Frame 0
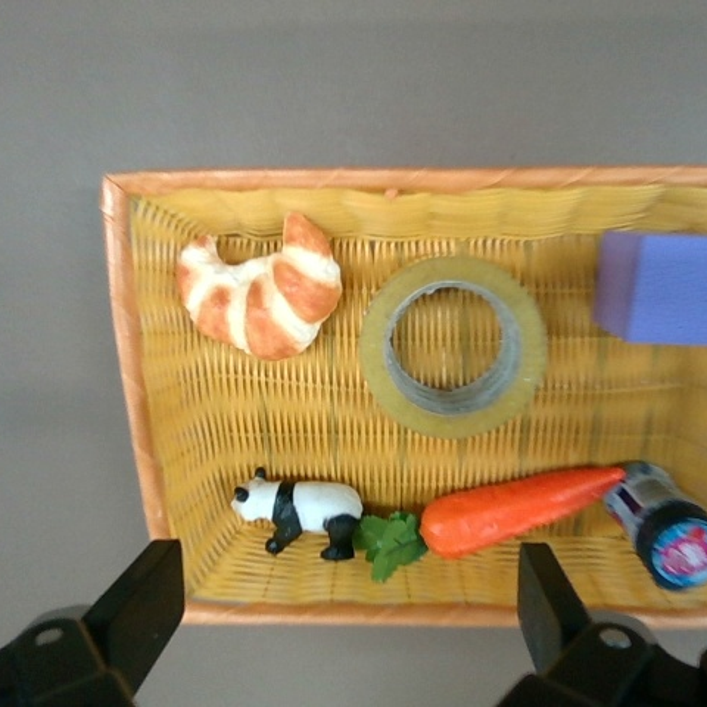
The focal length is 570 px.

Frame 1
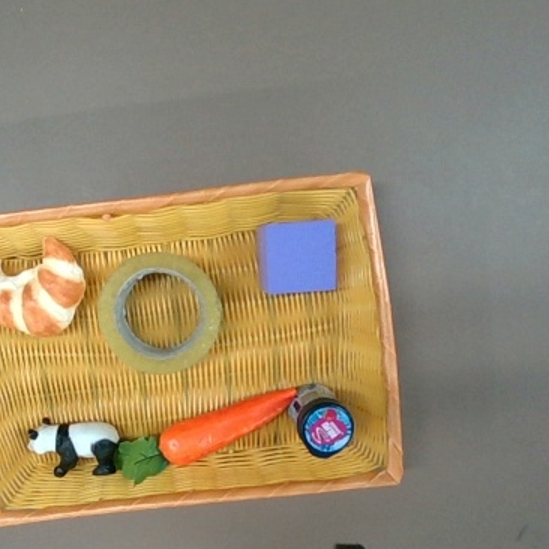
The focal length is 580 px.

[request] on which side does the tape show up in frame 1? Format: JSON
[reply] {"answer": "left"}
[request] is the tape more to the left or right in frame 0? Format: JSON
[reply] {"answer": "right"}
